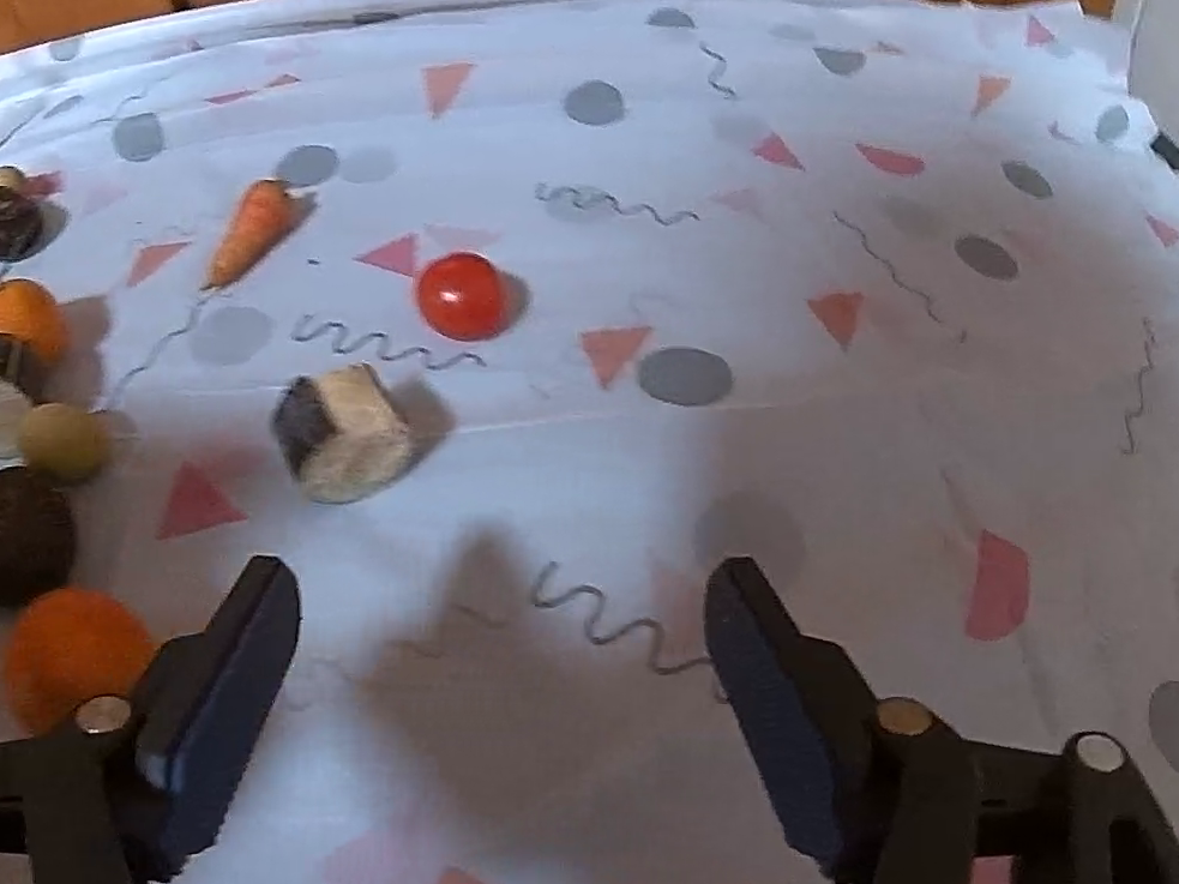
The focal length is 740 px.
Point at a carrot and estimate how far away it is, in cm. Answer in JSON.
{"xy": [251, 224], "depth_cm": 28.2}
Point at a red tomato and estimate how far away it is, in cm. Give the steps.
Pixel: (458, 294)
Edges: (416, 301), (503, 291)
Size in the image = √((503 − 416)² + (301 − 291)²) = 88 px
True size ≈ 2.9 cm
Depth = focal length × true size ÷ size in the image = 740 × 2.9 ÷ 88 = 24.4 cm
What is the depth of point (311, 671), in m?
0.162
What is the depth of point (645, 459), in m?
0.207
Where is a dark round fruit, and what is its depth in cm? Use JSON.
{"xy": [10, 536], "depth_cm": 16.5}
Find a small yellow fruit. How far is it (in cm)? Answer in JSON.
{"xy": [66, 440], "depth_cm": 19.6}
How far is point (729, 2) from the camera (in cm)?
43.2
